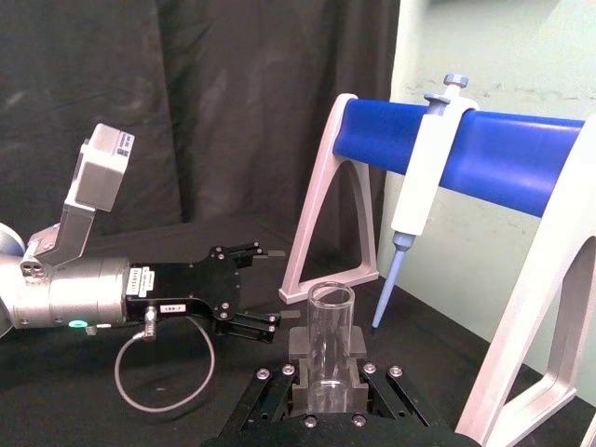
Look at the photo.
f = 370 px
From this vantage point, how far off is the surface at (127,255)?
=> Approximately 61.8 cm
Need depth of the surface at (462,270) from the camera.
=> Approximately 79.3 cm
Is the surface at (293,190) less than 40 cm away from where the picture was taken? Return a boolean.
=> False
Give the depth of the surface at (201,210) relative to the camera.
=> Approximately 77.2 cm
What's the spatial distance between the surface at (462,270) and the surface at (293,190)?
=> Approximately 40.8 cm
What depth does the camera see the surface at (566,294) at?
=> Approximately 30.6 cm
